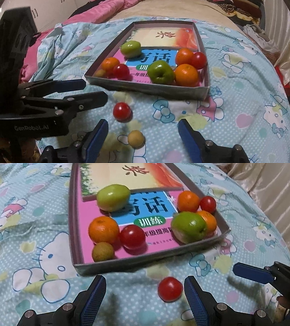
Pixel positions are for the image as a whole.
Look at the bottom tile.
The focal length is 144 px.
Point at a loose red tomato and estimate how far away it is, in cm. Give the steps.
Pixel: (170, 289)
Edges: (161, 298), (179, 280)
Size in pixels = sqrt((179 - 161)^2 + (298 - 280)^2) = 25 px
True size: about 2.9 cm
Distance from the camera = focal length * true size / size in pixels = 144 * 2.9 / 25 = 16.7 cm
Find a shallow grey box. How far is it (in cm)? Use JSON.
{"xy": [149, 254], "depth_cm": 15.1}
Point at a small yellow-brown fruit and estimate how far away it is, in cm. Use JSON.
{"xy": [103, 252], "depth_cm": 14.2}
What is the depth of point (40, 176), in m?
0.23
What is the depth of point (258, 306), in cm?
16.5
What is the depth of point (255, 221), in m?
0.31
